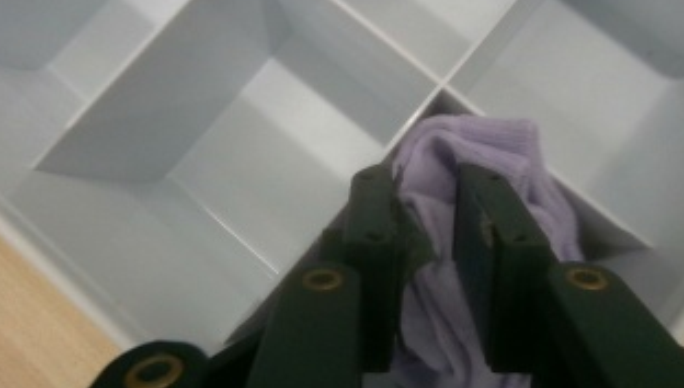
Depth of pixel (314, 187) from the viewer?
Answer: It's 0.165 m away.
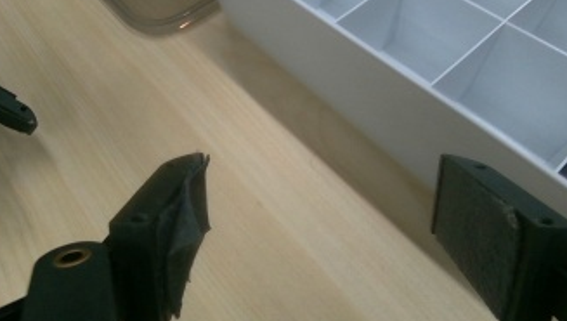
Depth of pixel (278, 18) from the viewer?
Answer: It's 0.201 m away.
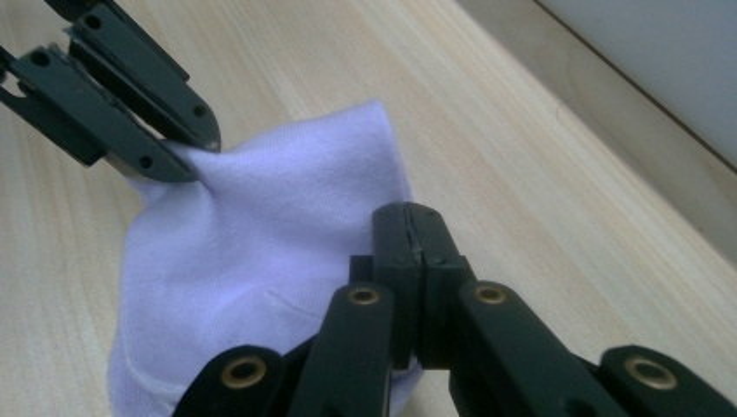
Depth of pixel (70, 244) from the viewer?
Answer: It's 0.127 m away.
